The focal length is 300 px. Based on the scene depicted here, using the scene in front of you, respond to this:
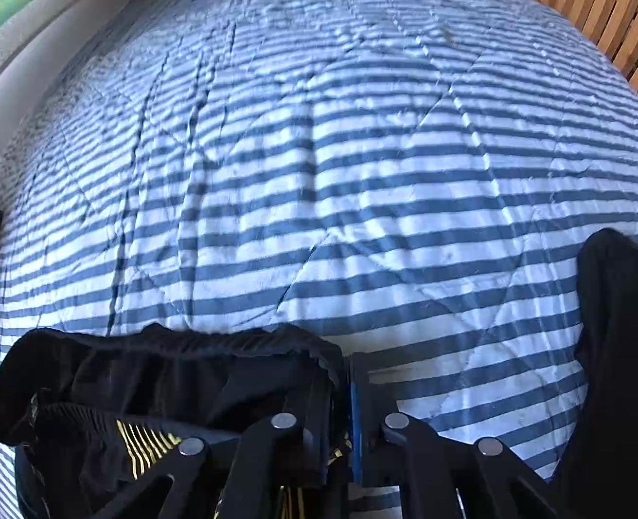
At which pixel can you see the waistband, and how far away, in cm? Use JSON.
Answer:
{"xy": [192, 351], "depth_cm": 16.0}

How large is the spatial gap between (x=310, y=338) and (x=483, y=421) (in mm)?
108

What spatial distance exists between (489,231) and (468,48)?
247 millimetres

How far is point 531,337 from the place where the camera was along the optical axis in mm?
141

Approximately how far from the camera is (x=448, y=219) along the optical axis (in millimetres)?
173

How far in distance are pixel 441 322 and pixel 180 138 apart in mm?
260

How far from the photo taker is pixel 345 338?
0.514ft

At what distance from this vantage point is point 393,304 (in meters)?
0.160

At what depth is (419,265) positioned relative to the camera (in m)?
0.165

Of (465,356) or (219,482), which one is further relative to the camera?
(465,356)

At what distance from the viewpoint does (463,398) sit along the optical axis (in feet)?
0.446

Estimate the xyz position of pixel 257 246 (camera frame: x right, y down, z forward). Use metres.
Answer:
(-0.039, -0.008, 0.186)

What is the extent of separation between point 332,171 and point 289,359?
0.124 metres

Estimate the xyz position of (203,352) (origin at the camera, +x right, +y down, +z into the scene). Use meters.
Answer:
(-0.067, 0.052, 0.159)

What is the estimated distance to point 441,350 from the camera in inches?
5.78

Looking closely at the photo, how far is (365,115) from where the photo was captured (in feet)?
0.683

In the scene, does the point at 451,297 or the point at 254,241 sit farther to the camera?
the point at 254,241

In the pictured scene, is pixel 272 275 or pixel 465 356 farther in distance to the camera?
pixel 272 275
